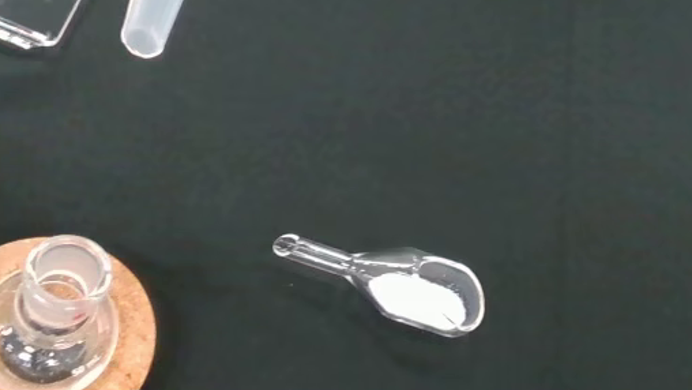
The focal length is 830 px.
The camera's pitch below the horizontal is 57 deg.
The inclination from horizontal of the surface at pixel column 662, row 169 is 0 deg.
